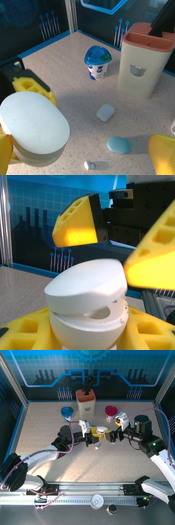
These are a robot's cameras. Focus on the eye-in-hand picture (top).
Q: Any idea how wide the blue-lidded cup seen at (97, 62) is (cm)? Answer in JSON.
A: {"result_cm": 9.3}
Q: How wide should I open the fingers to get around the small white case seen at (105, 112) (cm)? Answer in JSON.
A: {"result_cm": 5.7}
